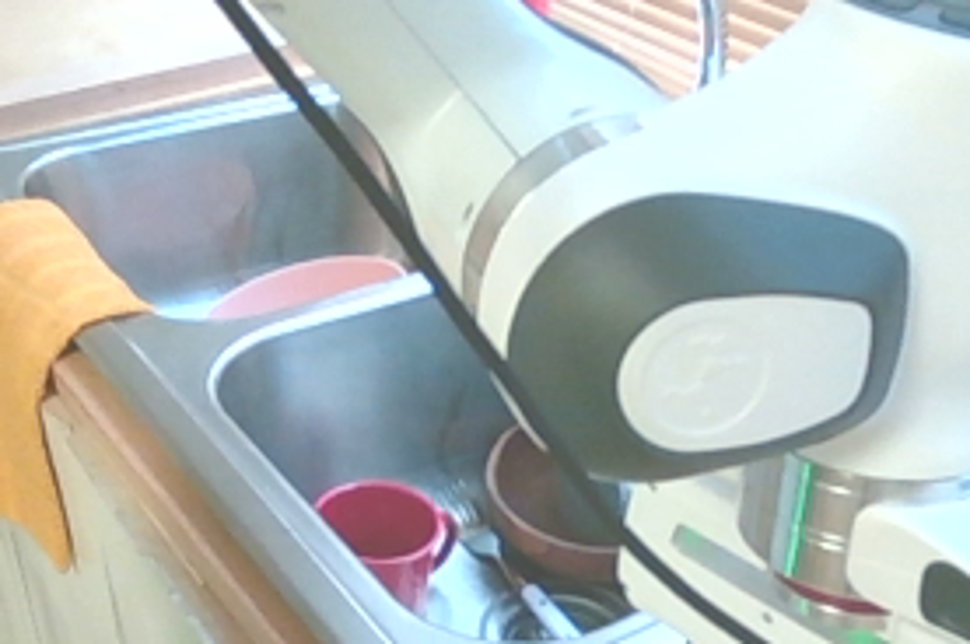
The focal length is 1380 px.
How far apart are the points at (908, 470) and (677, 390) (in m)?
0.094
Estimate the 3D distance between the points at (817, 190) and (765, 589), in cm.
18.2
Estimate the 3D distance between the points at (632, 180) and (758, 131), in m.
0.036
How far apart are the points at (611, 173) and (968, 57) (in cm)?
9.5
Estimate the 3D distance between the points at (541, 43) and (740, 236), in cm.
12.6
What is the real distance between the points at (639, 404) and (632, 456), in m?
0.017
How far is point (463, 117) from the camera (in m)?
0.429
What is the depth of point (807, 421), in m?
0.371
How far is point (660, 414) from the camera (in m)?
0.362
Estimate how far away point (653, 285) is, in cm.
34.3
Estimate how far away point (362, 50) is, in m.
0.415
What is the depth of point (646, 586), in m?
0.550
